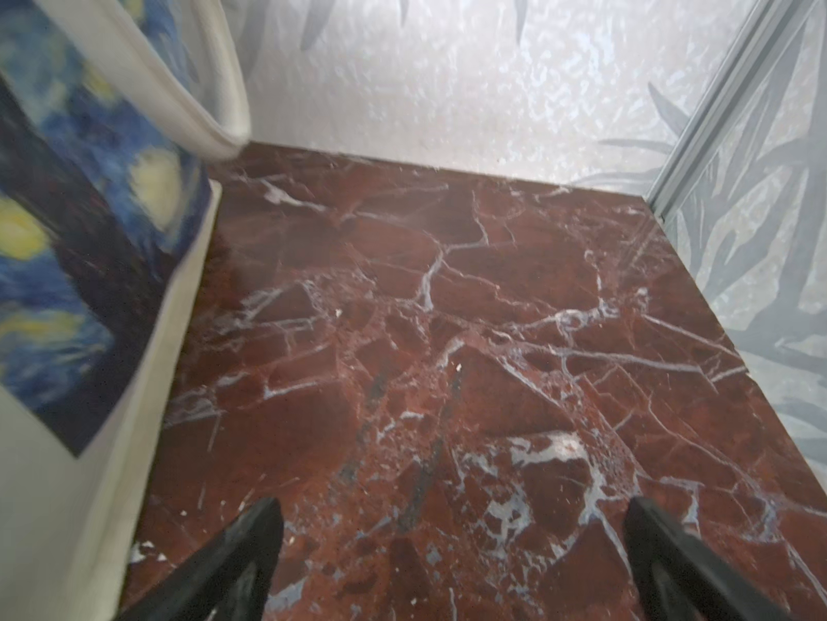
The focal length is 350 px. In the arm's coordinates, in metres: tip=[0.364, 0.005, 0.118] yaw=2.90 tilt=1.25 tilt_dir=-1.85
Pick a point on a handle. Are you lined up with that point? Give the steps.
Handle: pixel (98, 24)
Spot straight below the gripper: (426, 587)
Offset right in the picture ≈ -0.105 m
Offset up in the picture ≈ 0.083 m
Picture right, in the arm's axes = (cos(yaw), sin(yaw)) = (cos(2.90), sin(2.90)) = (-0.971, 0.239)
Picture up, in the arm's axes = (-sin(yaw), cos(yaw)) = (-0.239, -0.971)
Move = offset right * picture right + offset up * picture up = -0.105 * (-0.971, 0.239) + 0.083 * (-0.239, -0.971) = (0.082, -0.106) m
New position = tip + move = (0.364, 0.005) + (0.082, -0.106) = (0.446, -0.101) m
Distance to move = sqrt(0.082^2 + (-0.106)^2) = 0.134 m
Lined up (within 0.02 m)? 0.134 >= 0.02, so no
